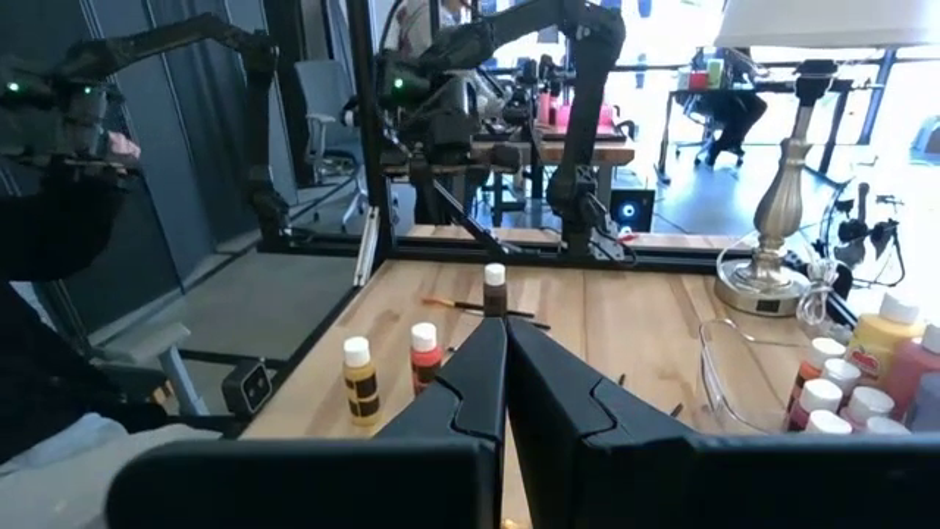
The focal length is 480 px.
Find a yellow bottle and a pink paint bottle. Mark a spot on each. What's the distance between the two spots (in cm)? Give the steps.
Yellow bottle: at (886, 328), depth ≈ 41.7 cm
Pink paint bottle: at (915, 362), depth ≈ 38.0 cm
Offset across the image ≈ 2.4 cm
Depth offset = 41.7 − 38.0 = 3.7 cm
Total distance = √(offset across the image² + depth offset²) = √(2.4² + 3.7²) = 4.4 cm
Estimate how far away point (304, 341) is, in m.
0.675
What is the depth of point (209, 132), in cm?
301.5
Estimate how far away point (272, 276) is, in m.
2.745
